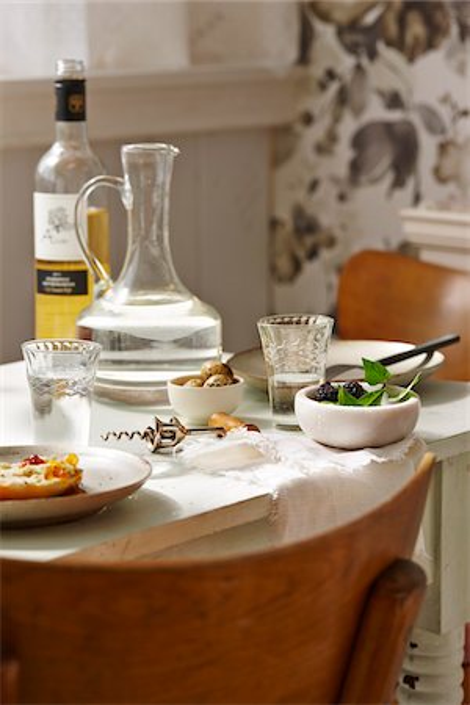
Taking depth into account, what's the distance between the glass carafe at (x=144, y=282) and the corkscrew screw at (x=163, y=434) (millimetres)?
My estimate is 248 mm.
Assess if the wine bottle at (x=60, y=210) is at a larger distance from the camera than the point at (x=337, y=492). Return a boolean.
true
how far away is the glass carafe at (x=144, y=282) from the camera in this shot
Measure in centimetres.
Somewhere near 225 cm.
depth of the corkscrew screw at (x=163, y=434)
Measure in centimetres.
205 cm or so.
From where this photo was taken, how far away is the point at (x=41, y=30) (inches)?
I'd say 121 in.
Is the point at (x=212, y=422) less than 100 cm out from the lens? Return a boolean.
false
